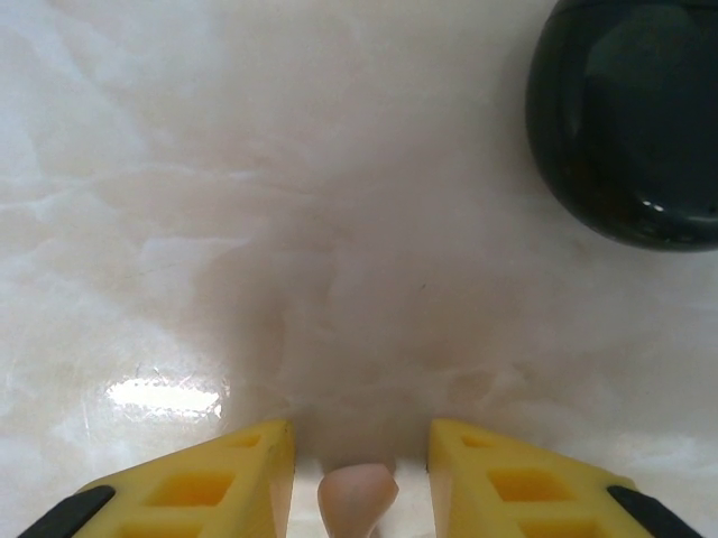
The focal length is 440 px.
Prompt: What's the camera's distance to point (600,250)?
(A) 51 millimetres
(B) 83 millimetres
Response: B

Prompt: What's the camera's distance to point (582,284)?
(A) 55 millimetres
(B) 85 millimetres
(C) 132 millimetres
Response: B

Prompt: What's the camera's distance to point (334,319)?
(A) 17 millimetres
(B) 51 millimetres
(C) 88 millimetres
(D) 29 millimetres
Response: C

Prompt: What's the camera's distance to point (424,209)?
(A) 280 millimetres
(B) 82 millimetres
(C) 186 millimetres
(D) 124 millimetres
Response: B

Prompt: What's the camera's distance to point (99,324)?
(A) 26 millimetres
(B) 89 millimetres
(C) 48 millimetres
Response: B

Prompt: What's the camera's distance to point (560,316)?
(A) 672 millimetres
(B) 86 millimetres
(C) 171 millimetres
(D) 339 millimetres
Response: B

